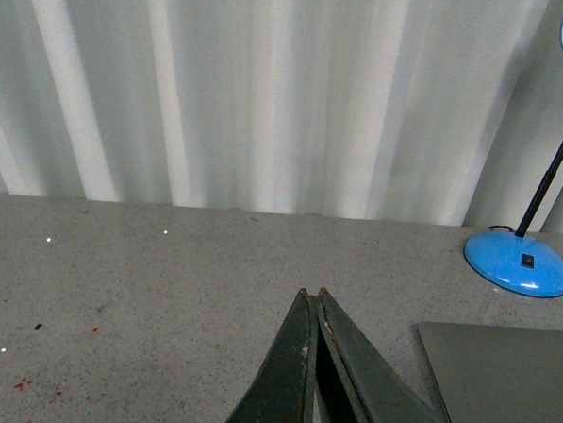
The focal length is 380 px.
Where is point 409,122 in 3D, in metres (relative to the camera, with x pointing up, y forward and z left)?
(0.136, 0.582, -0.196)

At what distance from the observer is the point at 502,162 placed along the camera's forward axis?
62.3 cm

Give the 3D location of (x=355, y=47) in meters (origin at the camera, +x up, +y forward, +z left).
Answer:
(0.224, 0.522, -0.100)

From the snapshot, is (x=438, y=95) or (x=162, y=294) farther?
(x=438, y=95)

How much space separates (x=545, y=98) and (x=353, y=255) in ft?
1.183

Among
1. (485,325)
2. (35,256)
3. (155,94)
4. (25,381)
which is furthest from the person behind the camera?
(155,94)

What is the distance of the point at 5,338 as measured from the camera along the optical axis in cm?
38.5

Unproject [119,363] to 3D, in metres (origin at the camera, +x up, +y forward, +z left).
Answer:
(-0.152, 0.368, 0.163)

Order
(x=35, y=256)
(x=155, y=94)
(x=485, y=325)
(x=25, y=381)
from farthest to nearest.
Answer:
(x=155, y=94), (x=35, y=256), (x=485, y=325), (x=25, y=381)

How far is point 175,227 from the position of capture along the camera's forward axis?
0.594 m

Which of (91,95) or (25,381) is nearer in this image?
(25,381)

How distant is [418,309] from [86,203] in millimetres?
553

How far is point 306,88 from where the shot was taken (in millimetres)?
551

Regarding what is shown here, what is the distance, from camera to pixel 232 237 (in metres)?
0.577

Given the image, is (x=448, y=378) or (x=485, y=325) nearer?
(x=448, y=378)

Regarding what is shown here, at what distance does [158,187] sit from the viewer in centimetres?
65.9

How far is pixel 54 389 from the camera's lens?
339 mm

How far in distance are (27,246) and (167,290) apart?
0.234 meters

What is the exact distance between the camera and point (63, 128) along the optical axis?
614mm

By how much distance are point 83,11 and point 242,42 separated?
0.218m

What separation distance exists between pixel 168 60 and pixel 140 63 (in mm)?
61

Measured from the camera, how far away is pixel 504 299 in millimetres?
495

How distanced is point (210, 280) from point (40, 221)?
316 millimetres
